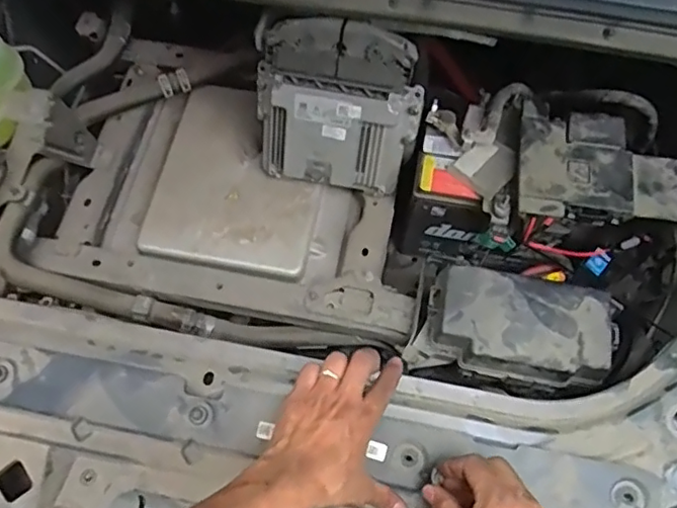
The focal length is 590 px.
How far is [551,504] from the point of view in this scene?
55.2cm

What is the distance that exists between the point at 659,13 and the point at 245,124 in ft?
1.69

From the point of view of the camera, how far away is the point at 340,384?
21.53 inches

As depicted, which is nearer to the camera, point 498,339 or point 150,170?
point 498,339

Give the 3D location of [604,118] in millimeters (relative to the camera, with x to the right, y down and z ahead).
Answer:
(317, -161, 705)

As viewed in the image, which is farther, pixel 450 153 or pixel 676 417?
pixel 450 153

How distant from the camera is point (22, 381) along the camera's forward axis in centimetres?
59.2

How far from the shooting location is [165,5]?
879 millimetres

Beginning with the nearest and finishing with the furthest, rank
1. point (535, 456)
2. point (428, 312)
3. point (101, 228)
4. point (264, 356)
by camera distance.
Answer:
1. point (535, 456)
2. point (264, 356)
3. point (428, 312)
4. point (101, 228)

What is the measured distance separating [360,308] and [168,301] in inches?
9.33

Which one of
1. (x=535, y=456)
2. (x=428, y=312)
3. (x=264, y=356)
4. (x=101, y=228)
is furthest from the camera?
(x=101, y=228)

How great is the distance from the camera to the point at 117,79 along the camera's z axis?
86.7 cm

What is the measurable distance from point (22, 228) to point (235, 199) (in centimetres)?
25.7

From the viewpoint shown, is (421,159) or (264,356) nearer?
(264,356)

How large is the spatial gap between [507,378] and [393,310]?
152 millimetres

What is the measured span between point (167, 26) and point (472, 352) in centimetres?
66.6

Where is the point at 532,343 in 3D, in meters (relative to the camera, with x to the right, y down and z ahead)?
(0.211, 0.097, 0.642)

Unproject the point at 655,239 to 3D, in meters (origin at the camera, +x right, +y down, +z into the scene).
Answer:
(0.399, -0.018, 0.745)

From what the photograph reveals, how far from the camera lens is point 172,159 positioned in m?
0.82

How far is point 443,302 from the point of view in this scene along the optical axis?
0.68 m

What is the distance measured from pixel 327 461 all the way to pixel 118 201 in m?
0.48

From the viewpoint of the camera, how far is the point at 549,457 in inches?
22.10

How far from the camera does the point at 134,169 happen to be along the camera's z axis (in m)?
0.83
